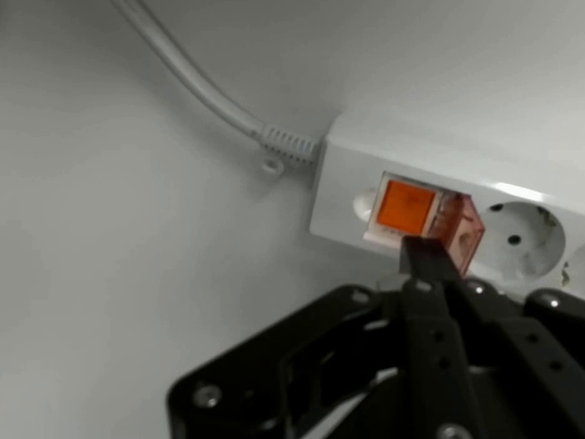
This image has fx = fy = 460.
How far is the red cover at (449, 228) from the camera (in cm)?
18.0
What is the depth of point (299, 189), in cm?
23.8
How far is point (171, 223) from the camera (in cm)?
26.3
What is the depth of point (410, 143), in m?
0.195
